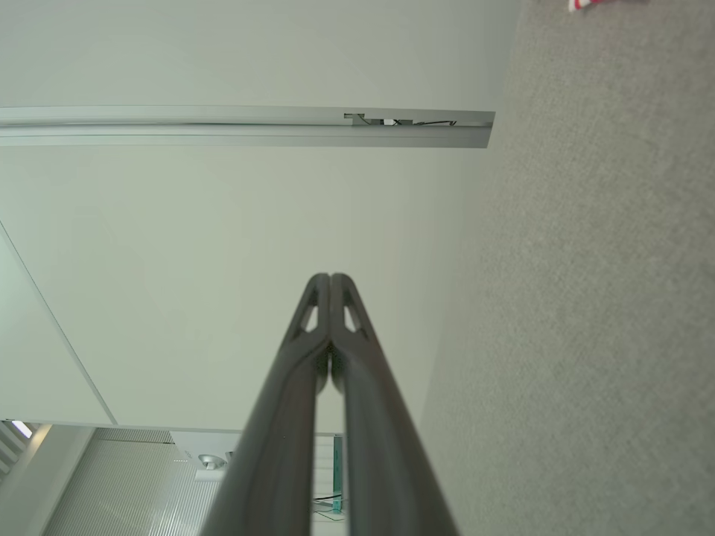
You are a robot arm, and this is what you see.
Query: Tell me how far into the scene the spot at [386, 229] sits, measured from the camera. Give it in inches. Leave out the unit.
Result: 29.9
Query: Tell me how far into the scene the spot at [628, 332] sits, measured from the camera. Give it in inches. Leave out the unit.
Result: 6.8
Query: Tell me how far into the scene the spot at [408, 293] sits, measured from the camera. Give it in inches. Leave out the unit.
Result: 34.0
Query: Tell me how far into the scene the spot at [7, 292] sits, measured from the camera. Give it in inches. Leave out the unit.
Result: 33.1
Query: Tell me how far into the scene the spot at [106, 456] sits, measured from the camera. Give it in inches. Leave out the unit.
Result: 88.1
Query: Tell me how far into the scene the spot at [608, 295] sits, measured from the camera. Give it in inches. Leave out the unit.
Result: 7.3
